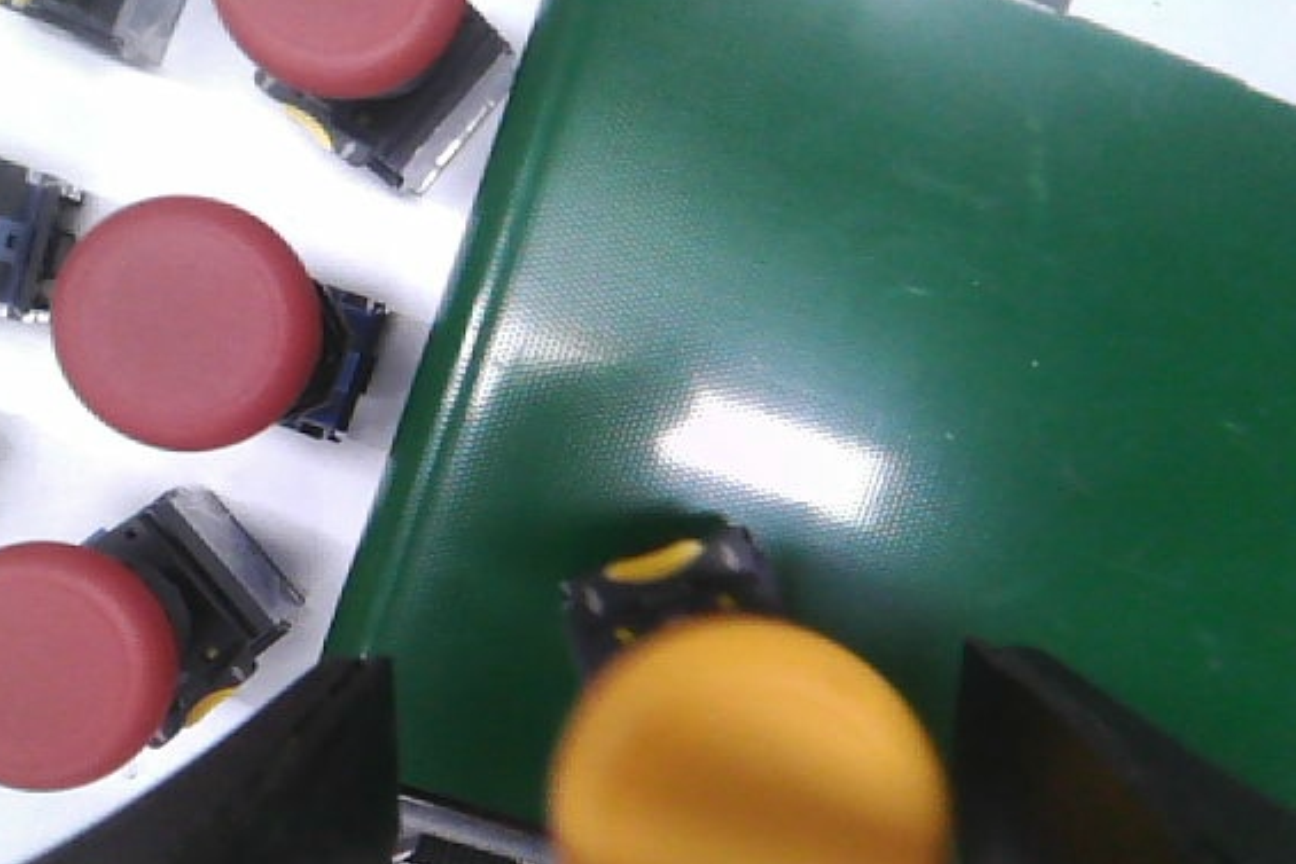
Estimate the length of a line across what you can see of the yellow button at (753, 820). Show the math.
Physical size ≈ 4.1 cm
Edges: (561, 863), (944, 778)
Size in pixels = √((944 − 561)² + (863 − 778)²) = 392 px
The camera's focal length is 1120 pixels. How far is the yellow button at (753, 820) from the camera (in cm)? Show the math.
Distance from the camera = focal length × physical size / size in pixels = 1120 × 4.1 / 392 = 11.7 cm
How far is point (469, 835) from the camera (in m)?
0.18
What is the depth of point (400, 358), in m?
0.24
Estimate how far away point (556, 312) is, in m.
0.18
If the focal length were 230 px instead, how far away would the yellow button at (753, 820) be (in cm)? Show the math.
Distance from the camera = focal length × physical size / size in pixels = 230 × 4.1 / 392 = 2.4 cm
